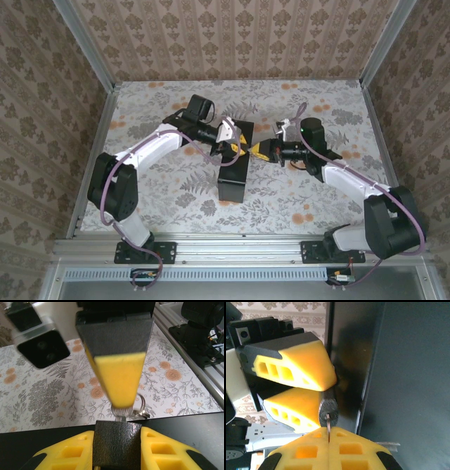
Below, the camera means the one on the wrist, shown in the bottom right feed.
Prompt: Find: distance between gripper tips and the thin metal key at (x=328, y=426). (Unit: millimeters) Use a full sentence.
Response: The distance from the fingertips to the thin metal key at (x=328, y=426) is 8 millimeters.

